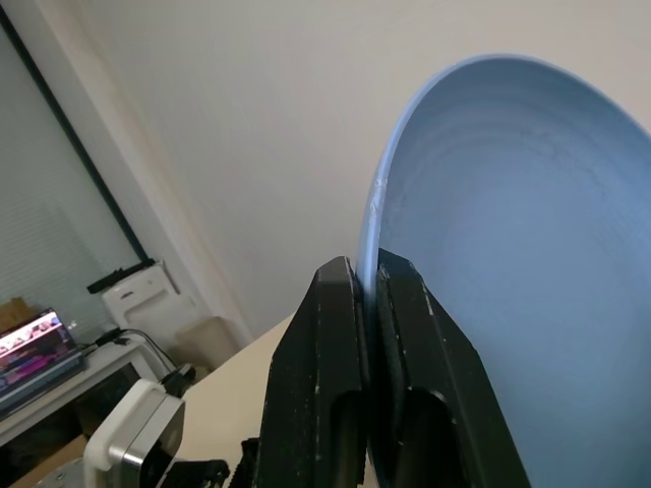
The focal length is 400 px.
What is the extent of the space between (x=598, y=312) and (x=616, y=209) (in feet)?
0.164

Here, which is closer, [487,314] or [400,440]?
[400,440]

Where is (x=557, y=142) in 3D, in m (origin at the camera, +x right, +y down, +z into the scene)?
(0.097, -0.041, 0.163)

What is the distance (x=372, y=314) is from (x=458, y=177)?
81 mm

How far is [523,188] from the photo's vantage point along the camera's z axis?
154mm

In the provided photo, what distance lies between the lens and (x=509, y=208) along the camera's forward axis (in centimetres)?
14.9

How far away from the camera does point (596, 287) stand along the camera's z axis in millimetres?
158

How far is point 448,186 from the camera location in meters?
0.137

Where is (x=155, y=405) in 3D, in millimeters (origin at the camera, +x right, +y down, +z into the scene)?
(-80, 78, 193)

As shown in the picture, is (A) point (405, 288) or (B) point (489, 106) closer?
(A) point (405, 288)

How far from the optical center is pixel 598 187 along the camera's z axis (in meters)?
0.170

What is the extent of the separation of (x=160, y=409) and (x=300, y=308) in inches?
6.14

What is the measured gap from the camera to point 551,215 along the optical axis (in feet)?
0.521

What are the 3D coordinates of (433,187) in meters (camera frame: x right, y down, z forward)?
(0.038, -0.019, 0.133)

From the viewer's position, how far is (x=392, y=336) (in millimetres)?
68

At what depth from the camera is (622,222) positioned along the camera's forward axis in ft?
0.564

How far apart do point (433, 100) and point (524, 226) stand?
6.2 centimetres

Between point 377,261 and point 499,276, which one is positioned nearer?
point 377,261

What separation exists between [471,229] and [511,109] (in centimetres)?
5.1

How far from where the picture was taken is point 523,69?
0.475ft

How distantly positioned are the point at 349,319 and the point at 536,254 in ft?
0.369
